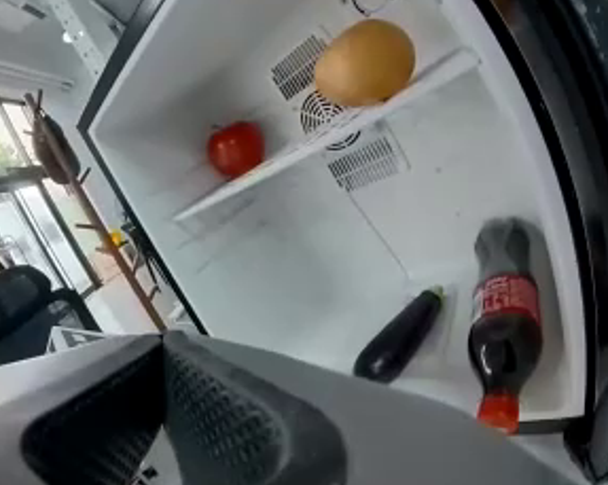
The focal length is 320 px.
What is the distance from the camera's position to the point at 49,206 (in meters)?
4.209

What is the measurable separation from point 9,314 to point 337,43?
1027 millimetres

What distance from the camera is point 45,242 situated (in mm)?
3878

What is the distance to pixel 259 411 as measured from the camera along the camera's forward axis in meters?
0.074

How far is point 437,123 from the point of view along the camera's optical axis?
1.167 ft

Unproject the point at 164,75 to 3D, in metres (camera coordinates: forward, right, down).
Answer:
(0.290, -0.140, -0.180)

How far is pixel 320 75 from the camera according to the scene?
221 mm

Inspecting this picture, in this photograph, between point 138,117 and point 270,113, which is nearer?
point 138,117

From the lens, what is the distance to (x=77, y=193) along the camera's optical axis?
0.877 meters

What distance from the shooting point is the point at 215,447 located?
8.6cm

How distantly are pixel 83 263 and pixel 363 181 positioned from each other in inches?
220.66

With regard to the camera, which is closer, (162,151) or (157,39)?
(157,39)

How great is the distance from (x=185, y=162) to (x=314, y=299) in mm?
302

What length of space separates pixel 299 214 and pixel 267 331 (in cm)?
17.7

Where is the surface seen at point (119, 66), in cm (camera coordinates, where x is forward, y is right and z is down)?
(23.4, -16.2, -16.5)

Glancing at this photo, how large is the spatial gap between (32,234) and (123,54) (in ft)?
16.848

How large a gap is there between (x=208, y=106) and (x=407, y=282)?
377mm

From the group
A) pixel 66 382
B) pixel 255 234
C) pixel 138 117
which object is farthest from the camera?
pixel 255 234

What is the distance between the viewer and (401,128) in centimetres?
37.5

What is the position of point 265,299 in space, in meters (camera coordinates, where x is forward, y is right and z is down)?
(0.481, -0.053, 0.084)

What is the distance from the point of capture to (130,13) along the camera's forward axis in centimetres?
94.4

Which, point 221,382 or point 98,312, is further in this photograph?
point 98,312

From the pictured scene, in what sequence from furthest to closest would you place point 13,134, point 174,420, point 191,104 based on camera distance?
point 13,134 > point 191,104 > point 174,420
